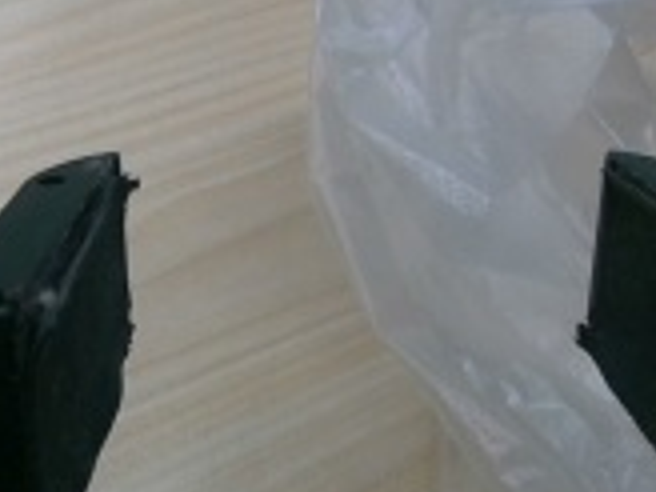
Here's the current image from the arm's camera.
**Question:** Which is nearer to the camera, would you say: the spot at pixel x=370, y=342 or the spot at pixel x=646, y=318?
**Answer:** The spot at pixel x=646, y=318.

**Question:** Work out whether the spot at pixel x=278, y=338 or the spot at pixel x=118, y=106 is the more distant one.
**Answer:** The spot at pixel x=118, y=106.

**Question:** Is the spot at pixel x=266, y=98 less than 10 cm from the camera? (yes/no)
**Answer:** No.

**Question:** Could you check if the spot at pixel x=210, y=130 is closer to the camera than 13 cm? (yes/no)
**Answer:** No.

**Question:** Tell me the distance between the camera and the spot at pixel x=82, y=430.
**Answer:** Around 8.4 cm.

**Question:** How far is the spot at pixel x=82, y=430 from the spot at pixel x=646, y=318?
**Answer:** Around 5.8 cm.

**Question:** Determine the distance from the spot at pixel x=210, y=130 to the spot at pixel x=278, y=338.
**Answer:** Around 6.6 cm.

